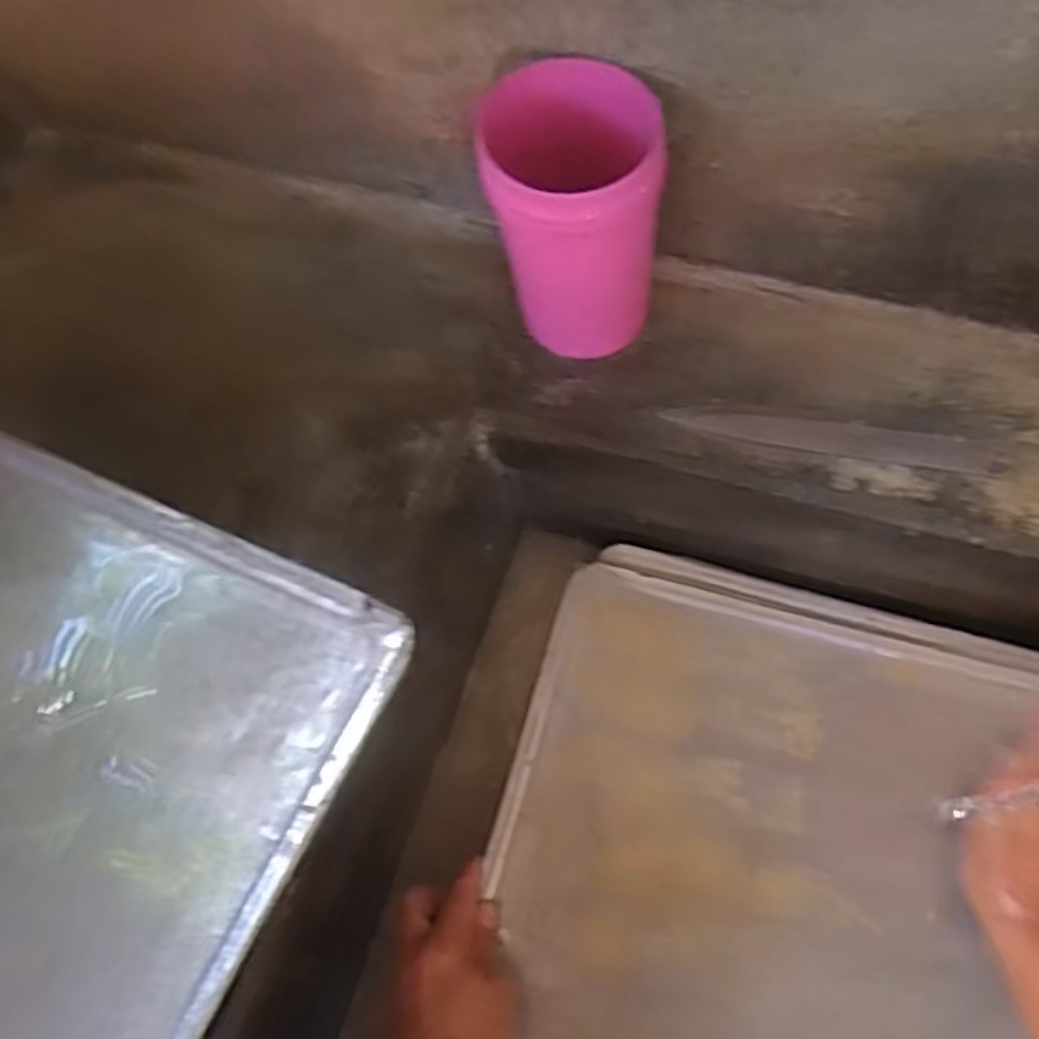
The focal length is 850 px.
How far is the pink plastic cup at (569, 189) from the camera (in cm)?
45.0
